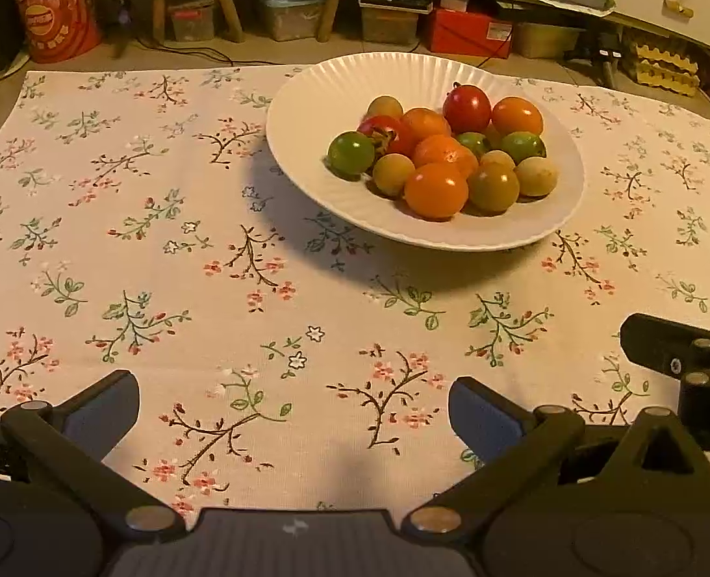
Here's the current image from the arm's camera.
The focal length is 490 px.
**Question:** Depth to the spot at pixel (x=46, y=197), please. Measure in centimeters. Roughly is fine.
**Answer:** about 29 cm

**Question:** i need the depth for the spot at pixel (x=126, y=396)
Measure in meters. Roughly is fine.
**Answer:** about 0.12 m

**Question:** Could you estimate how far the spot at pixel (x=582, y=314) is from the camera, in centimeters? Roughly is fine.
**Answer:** about 27 cm

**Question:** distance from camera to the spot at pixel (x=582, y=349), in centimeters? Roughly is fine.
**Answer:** about 25 cm

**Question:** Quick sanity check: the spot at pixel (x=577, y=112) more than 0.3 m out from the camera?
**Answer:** yes

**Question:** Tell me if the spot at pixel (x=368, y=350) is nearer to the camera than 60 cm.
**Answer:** yes

